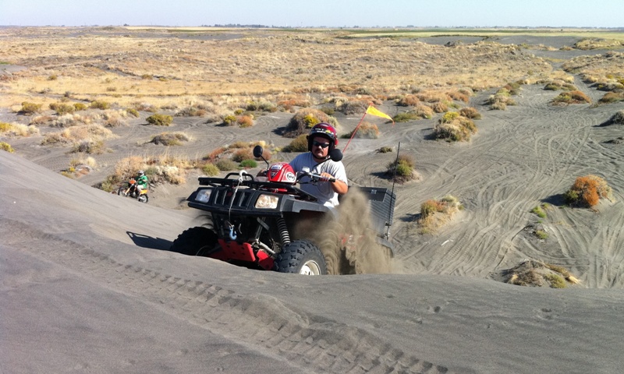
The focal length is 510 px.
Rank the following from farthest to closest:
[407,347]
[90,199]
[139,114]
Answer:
[139,114] → [90,199] → [407,347]

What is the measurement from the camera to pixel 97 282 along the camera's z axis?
14.0 feet

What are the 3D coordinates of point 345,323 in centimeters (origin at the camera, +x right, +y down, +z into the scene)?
(24, 97, 358)

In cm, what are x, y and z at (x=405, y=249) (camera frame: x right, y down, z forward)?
(199, 133, 1069)

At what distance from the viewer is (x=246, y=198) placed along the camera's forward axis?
5.02 meters

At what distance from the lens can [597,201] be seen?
12438 mm

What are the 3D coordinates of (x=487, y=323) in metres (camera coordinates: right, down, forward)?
(1.31, 1.02, 3.76)

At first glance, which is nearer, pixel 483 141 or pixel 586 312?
pixel 586 312

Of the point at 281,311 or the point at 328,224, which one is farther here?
the point at 328,224

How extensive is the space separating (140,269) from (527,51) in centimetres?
8474

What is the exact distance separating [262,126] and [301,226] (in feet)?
71.9

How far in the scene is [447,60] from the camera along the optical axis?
73.8m

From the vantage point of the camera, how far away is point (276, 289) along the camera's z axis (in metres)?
4.31

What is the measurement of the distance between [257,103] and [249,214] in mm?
29019

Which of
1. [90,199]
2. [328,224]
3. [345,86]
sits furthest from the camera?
[345,86]

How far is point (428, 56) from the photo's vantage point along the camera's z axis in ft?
250

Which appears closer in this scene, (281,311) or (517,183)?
(281,311)

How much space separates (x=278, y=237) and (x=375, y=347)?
2.53 metres

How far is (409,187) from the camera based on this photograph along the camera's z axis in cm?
1553

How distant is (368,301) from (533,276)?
513 centimetres

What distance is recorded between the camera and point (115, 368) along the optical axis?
2.91m

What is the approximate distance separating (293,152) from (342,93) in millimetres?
21522

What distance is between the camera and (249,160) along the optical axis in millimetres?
19078
